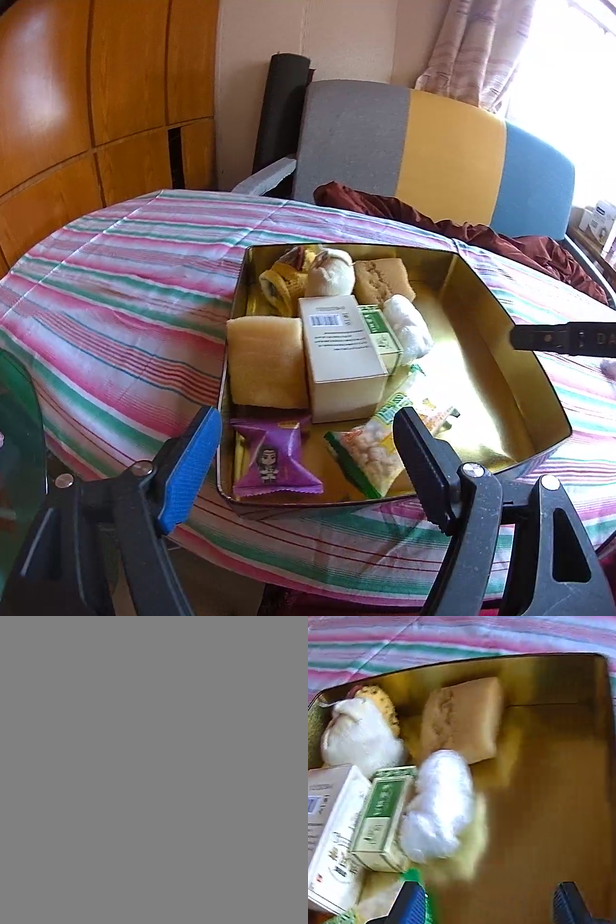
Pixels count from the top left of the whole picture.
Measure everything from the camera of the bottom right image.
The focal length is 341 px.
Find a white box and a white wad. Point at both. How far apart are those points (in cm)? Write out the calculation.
White box: pixel (314, 834), depth ≈ 19.3 cm
White wad: pixel (441, 812), depth ≈ 20.1 cm
Offset in the image plane ≈ 8.2 cm
Depth offset = 20.1 - 19.3 = 0.8 cm
Straight-line distance = sqrt(offset in the image plane^2 + depth offset^2) = sqrt(8.2^2 + 0.8^2) = 8.2 cm
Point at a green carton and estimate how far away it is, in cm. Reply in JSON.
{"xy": [380, 823], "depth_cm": 21.1}
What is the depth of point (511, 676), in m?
0.254
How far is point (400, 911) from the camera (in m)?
0.097
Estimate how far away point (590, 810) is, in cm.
21.6
